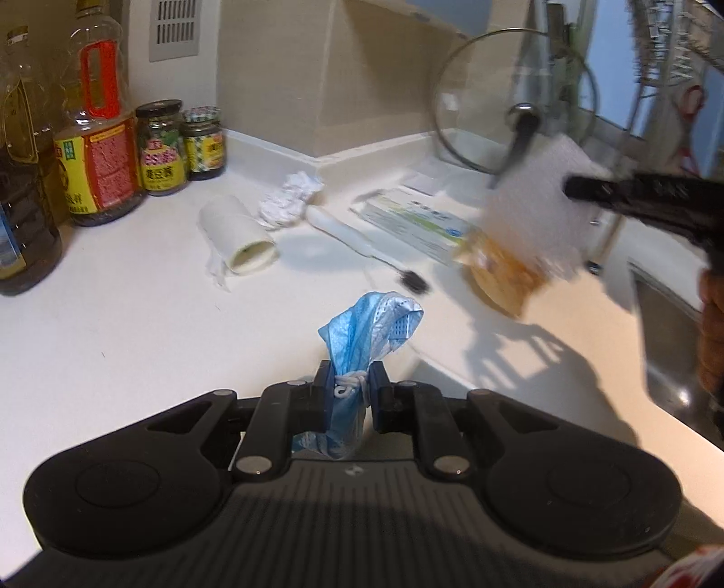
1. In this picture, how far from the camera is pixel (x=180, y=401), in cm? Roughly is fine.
19 cm
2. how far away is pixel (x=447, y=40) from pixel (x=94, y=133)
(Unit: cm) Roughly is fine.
56 cm
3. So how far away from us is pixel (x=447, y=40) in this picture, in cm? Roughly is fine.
46 cm
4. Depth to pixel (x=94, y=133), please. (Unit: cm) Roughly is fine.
26 cm
